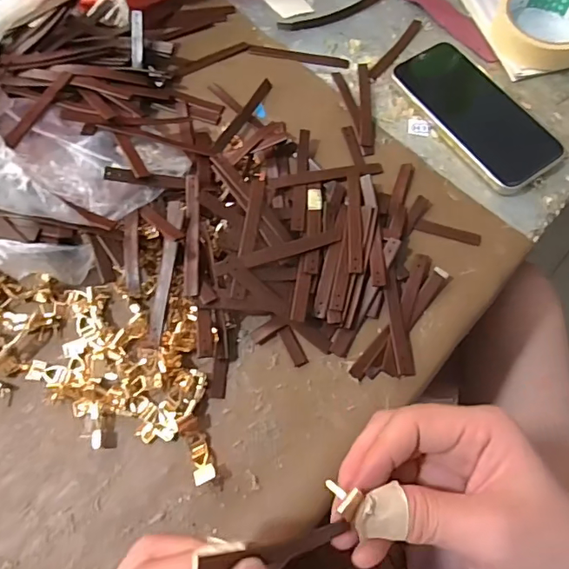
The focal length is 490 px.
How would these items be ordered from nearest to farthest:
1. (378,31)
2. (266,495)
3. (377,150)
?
(266,495)
(377,150)
(378,31)

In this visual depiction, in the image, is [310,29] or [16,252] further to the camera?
[310,29]

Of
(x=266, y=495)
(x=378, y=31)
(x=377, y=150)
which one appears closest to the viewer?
(x=266, y=495)

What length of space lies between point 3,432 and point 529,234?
398mm

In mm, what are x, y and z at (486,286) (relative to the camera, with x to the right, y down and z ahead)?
(153, 1, 359)

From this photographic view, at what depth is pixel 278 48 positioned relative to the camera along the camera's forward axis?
0.451 m

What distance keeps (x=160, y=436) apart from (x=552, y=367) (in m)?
0.387

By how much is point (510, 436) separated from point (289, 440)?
0.148 metres

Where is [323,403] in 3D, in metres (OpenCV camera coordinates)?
(0.027, 0.079, 0.332)

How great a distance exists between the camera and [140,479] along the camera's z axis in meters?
0.323

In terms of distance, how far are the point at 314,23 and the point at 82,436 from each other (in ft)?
1.339

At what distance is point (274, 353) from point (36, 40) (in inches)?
13.17

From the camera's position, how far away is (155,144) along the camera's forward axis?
15.10 inches

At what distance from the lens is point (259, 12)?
470mm

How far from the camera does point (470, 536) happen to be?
0.201 meters

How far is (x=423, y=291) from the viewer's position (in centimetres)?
35.3

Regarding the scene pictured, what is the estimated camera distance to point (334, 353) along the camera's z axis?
1.121 feet

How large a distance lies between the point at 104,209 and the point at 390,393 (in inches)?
9.16

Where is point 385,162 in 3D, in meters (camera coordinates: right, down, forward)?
(0.086, -0.104, 0.400)

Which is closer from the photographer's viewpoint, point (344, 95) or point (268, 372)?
point (268, 372)

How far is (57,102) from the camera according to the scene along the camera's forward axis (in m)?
0.389

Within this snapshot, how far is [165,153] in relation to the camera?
1.244ft

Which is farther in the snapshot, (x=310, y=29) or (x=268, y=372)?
(x=310, y=29)
